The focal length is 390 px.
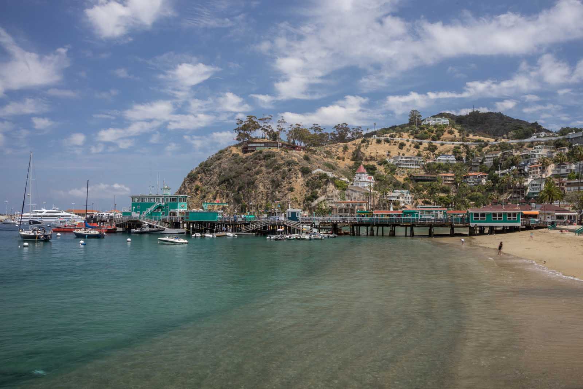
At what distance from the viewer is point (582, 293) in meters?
22.6

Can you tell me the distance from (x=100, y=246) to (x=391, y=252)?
44.5 metres

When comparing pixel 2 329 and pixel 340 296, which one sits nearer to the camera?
pixel 2 329

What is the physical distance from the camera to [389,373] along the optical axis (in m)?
12.8

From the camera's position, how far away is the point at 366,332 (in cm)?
1711

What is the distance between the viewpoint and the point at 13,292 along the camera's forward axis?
27391 millimetres

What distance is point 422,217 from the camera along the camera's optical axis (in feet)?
254

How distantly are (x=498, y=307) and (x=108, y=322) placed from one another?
66.8 ft

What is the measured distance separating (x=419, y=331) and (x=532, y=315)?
6.21 m

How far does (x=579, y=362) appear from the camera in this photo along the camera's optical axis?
1290cm

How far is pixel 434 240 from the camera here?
227 feet

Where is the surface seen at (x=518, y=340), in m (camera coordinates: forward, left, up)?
(15.39, -8.96, -5.77)

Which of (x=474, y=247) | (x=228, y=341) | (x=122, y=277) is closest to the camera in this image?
(x=228, y=341)

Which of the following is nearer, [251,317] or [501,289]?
[251,317]

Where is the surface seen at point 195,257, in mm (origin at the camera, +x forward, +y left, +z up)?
(47125, 11569, -7669)

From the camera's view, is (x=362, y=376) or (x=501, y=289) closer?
(x=362, y=376)

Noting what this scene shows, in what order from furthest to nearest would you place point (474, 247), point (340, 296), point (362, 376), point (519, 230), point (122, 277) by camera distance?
point (519, 230), point (474, 247), point (122, 277), point (340, 296), point (362, 376)

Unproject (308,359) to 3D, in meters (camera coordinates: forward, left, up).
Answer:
(14.21, -0.62, -6.02)

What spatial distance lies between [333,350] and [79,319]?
1398 centimetres

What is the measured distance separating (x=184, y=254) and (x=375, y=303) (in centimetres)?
3423

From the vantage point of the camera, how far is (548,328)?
54.5ft

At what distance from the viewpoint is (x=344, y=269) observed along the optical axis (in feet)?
118

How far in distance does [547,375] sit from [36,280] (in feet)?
116
